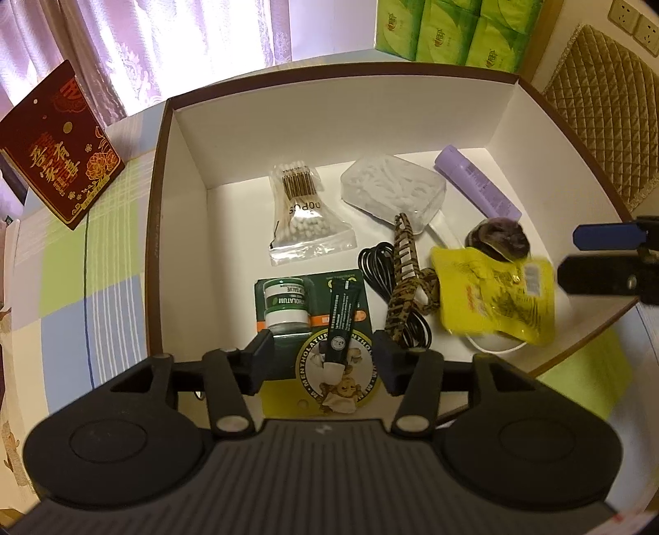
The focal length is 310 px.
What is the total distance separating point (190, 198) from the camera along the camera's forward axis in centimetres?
22.5

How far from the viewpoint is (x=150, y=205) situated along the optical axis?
14.8 cm

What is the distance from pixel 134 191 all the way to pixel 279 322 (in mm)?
239

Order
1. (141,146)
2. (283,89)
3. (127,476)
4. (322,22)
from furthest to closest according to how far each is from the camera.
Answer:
(322,22) → (141,146) → (283,89) → (127,476)

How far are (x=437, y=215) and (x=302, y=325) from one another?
154mm

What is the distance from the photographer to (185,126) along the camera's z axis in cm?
21.7

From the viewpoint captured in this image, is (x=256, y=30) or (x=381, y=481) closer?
(x=381, y=481)

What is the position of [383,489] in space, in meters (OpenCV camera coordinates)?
(0.010, 0.038, 0.041)

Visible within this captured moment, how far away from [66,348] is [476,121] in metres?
0.492

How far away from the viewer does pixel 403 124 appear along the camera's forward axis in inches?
10.86

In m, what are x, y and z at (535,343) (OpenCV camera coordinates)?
(0.158, 0.061, 0.184)

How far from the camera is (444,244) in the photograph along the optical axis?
0.254 m

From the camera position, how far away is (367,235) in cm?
27.3

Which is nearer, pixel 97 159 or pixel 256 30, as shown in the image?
pixel 97 159

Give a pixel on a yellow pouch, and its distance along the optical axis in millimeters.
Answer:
[496, 298], 200 millimeters

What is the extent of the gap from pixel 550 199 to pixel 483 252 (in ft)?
0.373

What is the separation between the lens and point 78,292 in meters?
0.240

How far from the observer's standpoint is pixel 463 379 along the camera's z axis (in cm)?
8.6
